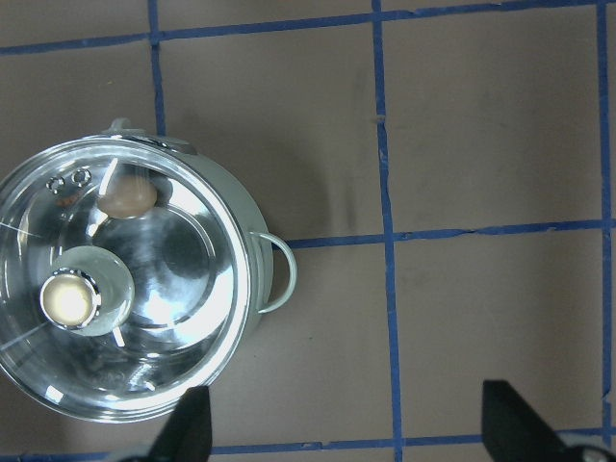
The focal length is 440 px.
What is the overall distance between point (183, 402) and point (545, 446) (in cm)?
9.8

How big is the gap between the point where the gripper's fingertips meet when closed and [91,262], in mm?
248

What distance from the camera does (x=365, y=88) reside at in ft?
1.580

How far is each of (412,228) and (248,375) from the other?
0.250 metres

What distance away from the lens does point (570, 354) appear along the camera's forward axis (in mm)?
496

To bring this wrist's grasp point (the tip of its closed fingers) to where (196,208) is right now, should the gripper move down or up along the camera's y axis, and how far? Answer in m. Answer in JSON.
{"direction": "up", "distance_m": 0.080}

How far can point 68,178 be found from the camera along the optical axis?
396 millimetres

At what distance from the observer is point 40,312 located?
0.418 m

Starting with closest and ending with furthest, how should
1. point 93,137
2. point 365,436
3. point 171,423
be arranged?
point 171,423 < point 93,137 < point 365,436

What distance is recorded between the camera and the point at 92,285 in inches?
12.47

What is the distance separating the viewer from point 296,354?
50.7 cm

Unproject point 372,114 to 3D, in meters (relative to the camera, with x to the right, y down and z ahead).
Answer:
(0.063, -0.124, 0.484)

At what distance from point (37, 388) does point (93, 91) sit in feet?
1.016

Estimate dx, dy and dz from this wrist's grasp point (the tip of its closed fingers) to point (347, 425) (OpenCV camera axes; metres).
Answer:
(0.028, 0.168, 0.352)

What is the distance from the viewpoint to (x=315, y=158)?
489 mm

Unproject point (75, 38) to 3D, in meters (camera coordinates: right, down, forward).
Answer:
(-0.263, -0.209, 0.488)

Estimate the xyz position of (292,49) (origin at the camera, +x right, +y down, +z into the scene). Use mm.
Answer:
(-24, -193, 481)

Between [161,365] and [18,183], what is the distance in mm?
205

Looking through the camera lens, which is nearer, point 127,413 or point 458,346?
point 127,413

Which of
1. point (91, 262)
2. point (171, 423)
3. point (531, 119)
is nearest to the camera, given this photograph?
point (171, 423)

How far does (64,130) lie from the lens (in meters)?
0.496

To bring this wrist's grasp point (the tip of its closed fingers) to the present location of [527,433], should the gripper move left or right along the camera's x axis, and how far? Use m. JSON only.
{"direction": "right", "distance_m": 0.044}

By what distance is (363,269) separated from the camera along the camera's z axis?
19.56 inches

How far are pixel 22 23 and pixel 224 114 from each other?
246 millimetres

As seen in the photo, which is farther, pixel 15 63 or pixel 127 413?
pixel 15 63

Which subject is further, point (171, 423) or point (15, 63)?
point (15, 63)

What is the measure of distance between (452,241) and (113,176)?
35.6 centimetres
